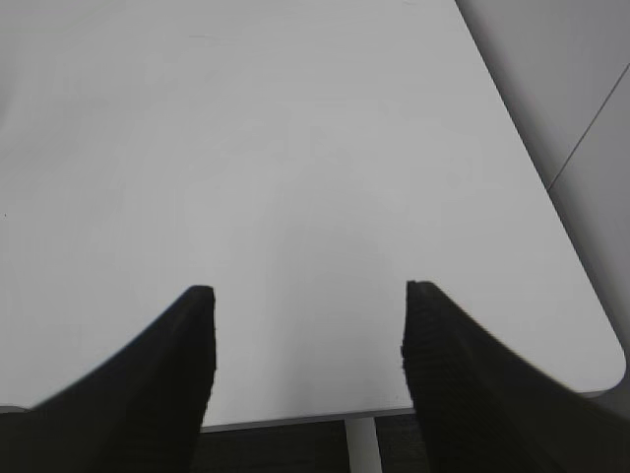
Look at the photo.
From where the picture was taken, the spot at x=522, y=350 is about 370 mm away.
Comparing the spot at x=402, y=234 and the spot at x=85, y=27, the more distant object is the spot at x=85, y=27.
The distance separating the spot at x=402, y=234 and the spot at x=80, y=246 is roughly 269 mm.
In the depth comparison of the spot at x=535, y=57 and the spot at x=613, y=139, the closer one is the spot at x=613, y=139.
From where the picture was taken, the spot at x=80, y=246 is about 396 mm away.
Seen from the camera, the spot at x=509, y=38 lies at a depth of 568 mm.
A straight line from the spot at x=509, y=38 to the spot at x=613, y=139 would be 215 mm long.
